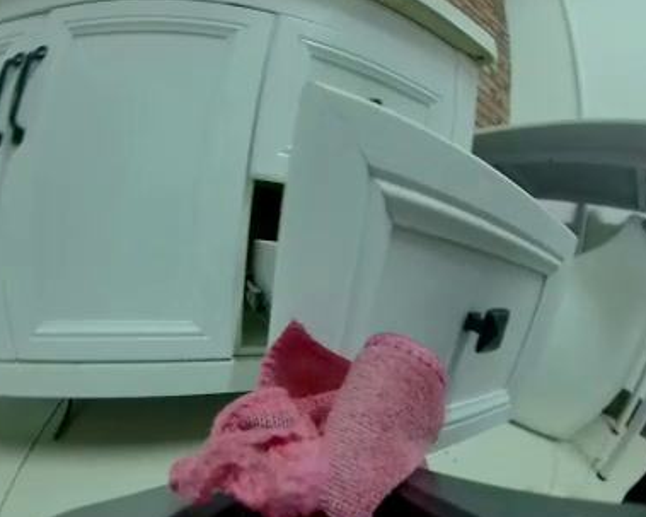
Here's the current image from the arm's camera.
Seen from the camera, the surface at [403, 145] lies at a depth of 10.8 cm.
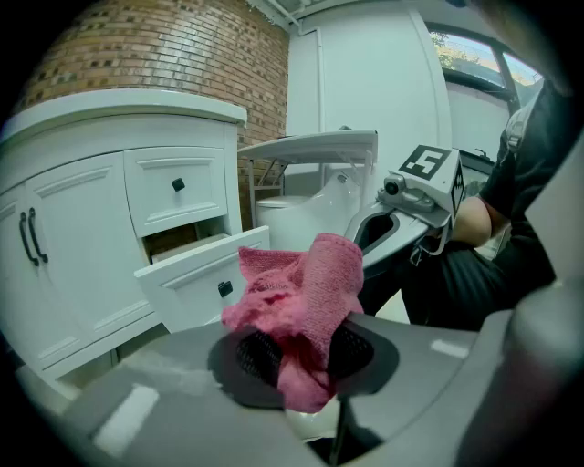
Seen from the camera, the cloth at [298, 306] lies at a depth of 7.0 cm.
